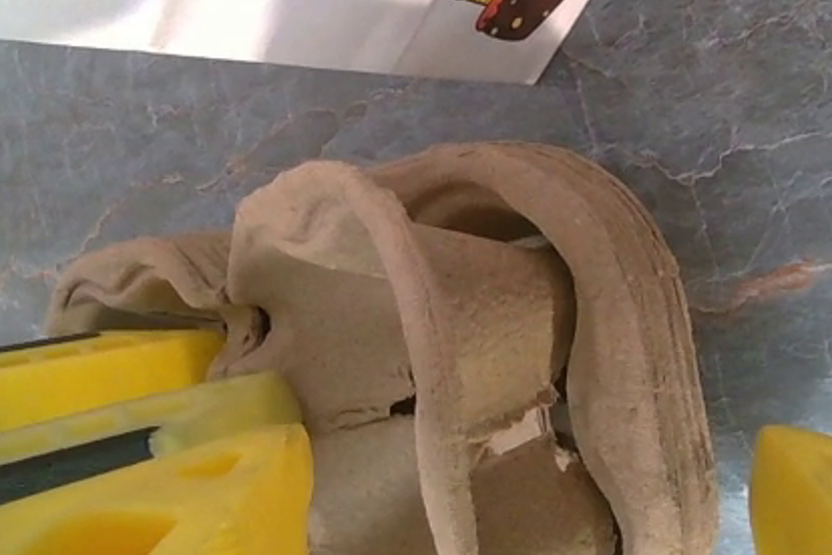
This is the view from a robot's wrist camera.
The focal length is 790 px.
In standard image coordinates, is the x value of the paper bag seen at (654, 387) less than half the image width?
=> no
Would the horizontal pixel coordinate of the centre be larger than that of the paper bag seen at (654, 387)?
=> no
